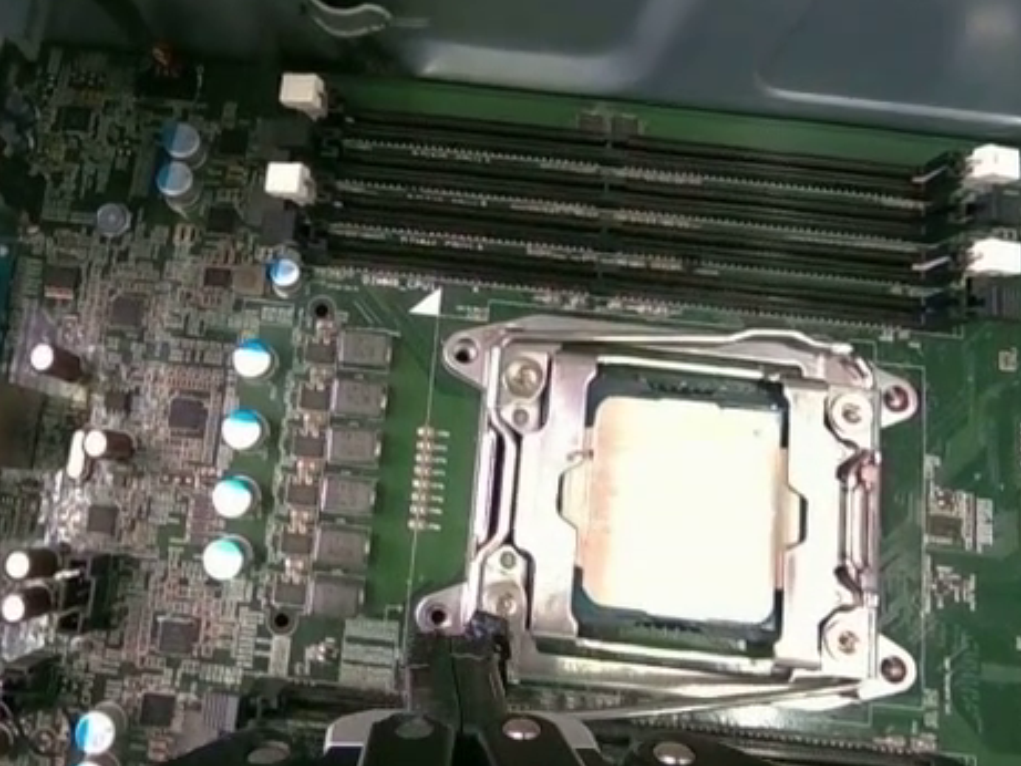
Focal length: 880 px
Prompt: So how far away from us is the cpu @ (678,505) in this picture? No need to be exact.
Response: about 18cm

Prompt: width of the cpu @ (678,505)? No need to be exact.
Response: about 5cm

